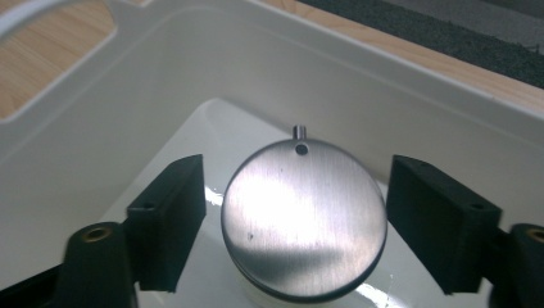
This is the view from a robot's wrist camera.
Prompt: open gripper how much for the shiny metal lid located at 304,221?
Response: I'd estimate 0.049 meters.

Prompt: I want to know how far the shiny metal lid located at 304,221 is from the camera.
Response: 0.084 meters from the camera.

